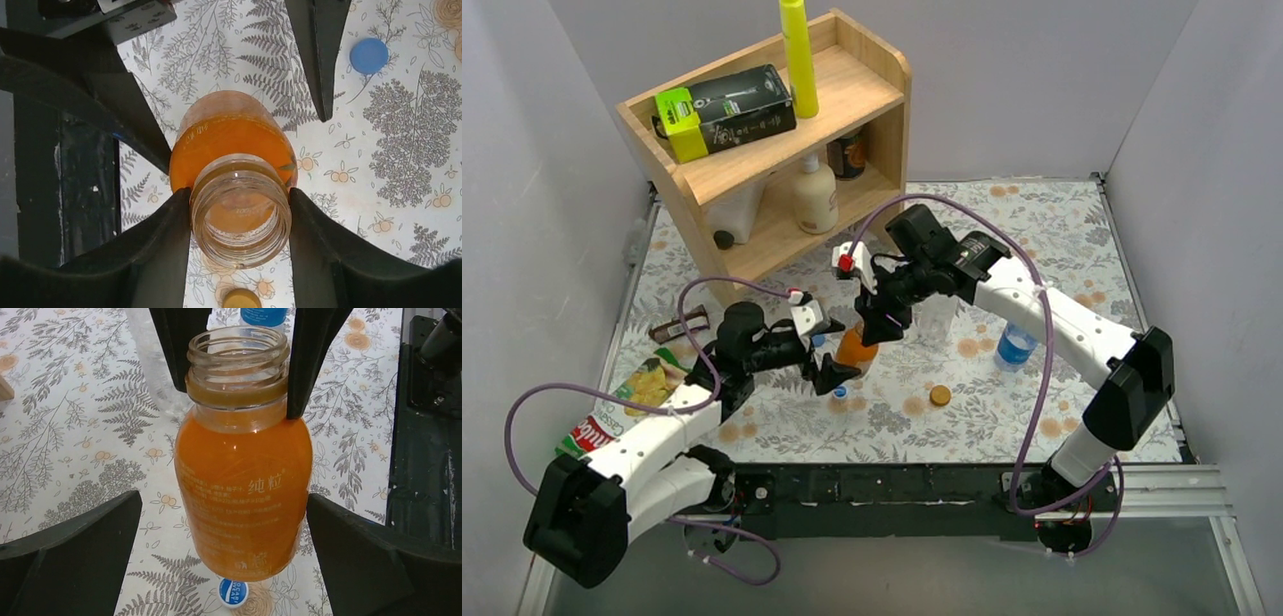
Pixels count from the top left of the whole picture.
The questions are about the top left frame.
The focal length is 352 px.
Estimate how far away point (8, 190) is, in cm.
39.2
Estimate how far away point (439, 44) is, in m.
0.324
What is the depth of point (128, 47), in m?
0.368
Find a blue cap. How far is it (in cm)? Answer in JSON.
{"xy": [369, 55], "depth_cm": 32.9}
